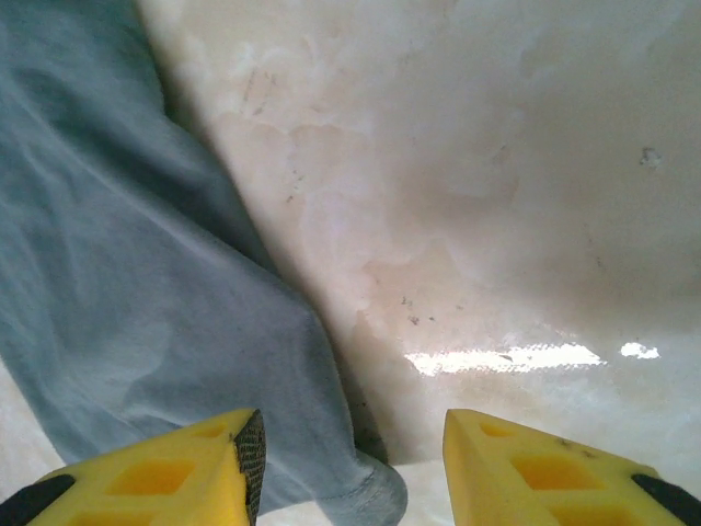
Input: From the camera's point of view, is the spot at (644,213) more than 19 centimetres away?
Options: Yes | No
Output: No
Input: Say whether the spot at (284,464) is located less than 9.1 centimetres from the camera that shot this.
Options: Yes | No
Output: No
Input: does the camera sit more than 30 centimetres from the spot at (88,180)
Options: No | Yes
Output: No
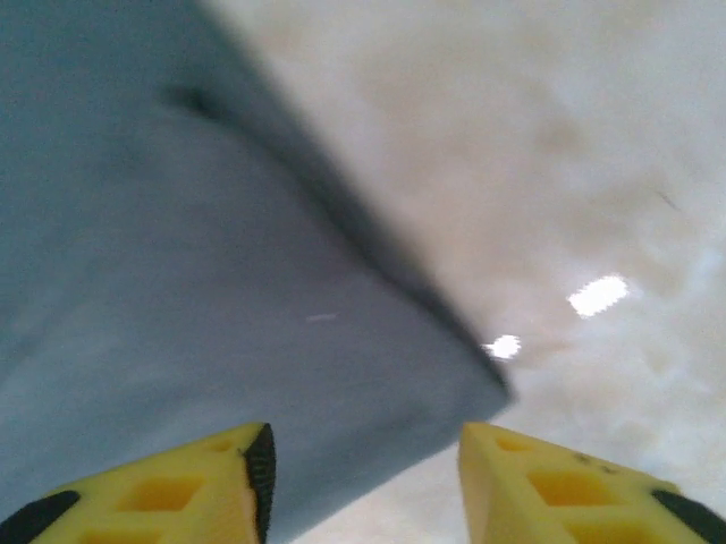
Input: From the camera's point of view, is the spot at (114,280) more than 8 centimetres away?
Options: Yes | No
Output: Yes
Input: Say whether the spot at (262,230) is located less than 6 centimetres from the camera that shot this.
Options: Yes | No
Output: No
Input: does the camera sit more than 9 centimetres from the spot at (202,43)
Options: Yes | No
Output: Yes
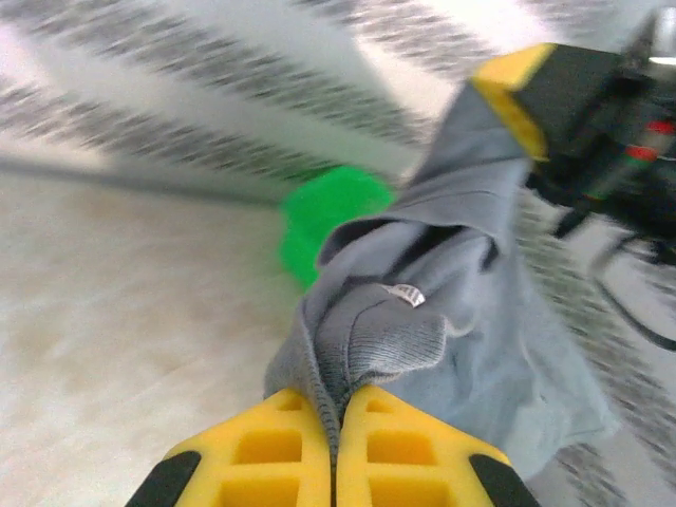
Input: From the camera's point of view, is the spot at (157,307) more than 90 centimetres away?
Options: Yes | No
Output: No
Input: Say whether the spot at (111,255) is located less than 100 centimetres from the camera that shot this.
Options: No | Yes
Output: Yes
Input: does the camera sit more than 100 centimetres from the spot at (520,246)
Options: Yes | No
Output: No
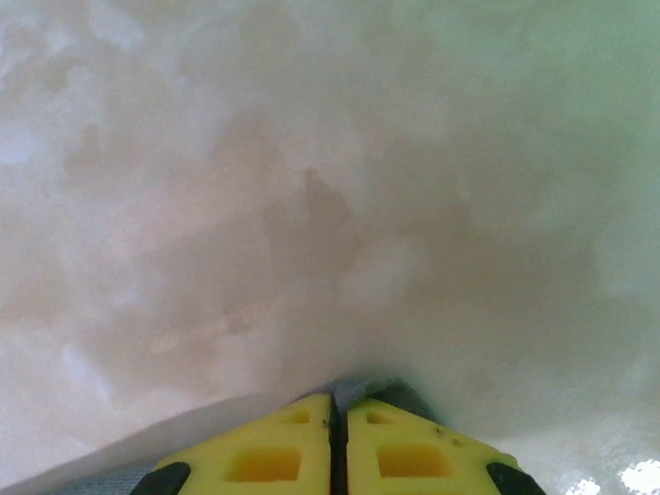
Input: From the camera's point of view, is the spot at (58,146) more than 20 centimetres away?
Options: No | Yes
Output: No
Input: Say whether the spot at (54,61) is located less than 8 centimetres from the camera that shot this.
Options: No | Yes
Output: No
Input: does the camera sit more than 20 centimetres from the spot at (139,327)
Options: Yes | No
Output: No
